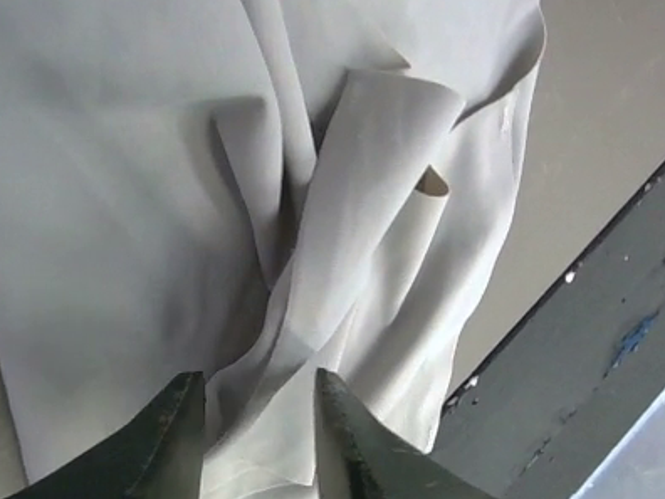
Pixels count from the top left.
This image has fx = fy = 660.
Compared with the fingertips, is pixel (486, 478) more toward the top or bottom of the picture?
Bottom.
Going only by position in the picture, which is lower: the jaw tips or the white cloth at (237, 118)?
The jaw tips.
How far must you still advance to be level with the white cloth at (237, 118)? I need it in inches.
Roughly 1.4 inches.
